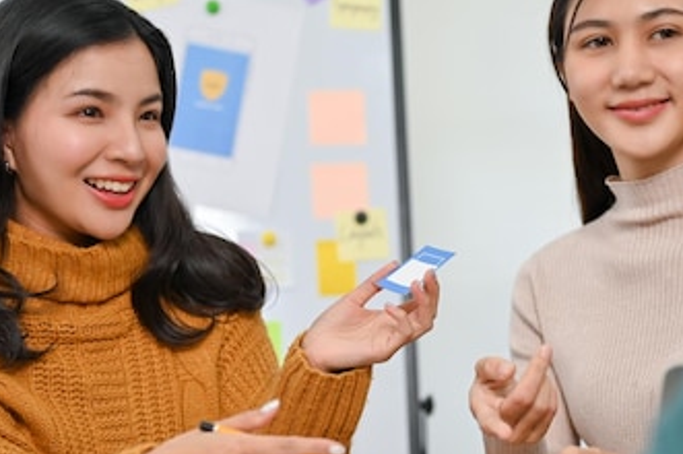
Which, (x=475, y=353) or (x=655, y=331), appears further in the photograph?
(x=475, y=353)

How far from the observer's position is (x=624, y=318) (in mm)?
1831

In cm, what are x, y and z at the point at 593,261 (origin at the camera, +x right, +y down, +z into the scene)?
(33, 4, 190)

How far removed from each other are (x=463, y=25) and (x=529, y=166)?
35cm

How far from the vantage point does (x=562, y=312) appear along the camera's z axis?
1890 mm

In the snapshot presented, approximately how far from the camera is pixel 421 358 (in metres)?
3.16

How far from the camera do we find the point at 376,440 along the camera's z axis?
254 centimetres

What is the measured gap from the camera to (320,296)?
258 centimetres

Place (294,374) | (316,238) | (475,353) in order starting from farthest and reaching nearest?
(475,353)
(316,238)
(294,374)

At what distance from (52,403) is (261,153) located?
105 centimetres

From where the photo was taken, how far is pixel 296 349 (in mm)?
1658

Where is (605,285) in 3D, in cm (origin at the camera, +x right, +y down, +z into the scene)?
(34, 8, 188)

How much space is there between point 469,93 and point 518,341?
4.48ft

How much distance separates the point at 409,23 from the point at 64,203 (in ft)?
5.39

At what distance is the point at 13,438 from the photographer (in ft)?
5.15

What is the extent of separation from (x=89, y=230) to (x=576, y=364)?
0.62 m

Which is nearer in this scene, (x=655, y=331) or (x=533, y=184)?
(x=655, y=331)

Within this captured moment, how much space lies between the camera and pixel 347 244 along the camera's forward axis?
2.60 metres

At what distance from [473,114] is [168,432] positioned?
1669 mm

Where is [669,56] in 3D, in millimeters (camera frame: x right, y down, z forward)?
(402, -209, 1780)

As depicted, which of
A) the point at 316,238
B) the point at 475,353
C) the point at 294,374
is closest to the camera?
the point at 294,374

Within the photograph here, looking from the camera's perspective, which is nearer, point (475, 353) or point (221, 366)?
point (221, 366)

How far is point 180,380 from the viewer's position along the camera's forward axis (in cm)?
174
